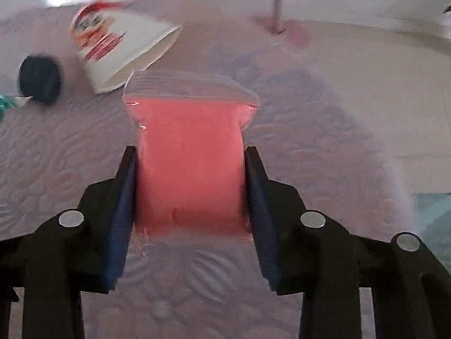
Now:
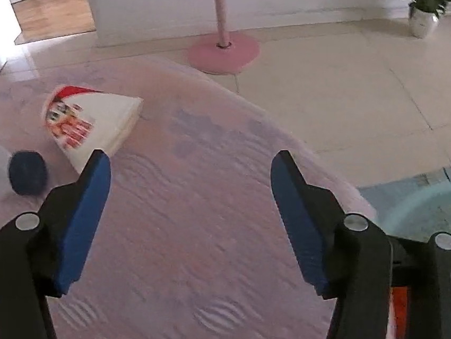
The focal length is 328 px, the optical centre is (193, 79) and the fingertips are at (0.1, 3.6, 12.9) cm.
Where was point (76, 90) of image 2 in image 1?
[113, 5]
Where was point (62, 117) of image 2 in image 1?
[91, 28]
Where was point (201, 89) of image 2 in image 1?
[248, 31]
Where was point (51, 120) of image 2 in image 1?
[79, 31]
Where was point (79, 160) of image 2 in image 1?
[99, 77]
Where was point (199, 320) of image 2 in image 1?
[184, 274]
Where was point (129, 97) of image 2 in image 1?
[168, 24]
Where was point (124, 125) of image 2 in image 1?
[156, 47]
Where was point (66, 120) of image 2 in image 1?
[94, 31]
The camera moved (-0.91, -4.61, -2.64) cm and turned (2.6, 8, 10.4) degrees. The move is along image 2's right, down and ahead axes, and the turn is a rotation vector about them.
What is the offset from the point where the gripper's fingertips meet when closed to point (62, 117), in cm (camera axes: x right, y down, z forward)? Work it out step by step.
In image 1: (91, 28)
Lens distortion: too large to triangulate
Depth ~ 27.4 cm
Right of the camera ~ -11.6 cm
Down from the camera ~ 3.4 cm
Offset = (right, down, depth) - fingertips = (-11.6, 3.4, 27.4) - (0.1, 3.6, 12.9) = (-11.7, -0.2, 14.5) cm
Would the fingertips close on that exact spot? no
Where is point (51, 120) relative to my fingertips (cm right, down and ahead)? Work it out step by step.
In image 1: (79, 31)
Lens distortion: too large to triangulate
Depth ~ 27.4 cm
Right of the camera ~ -12.8 cm
Down from the camera ~ 3.6 cm
Offset = (right, down, depth) - fingertips = (-12.8, 3.6, 27.4) - (0.1, 3.6, 12.9) = (-12.9, 0.0, 14.5) cm
Would the fingertips close on that exact spot? no
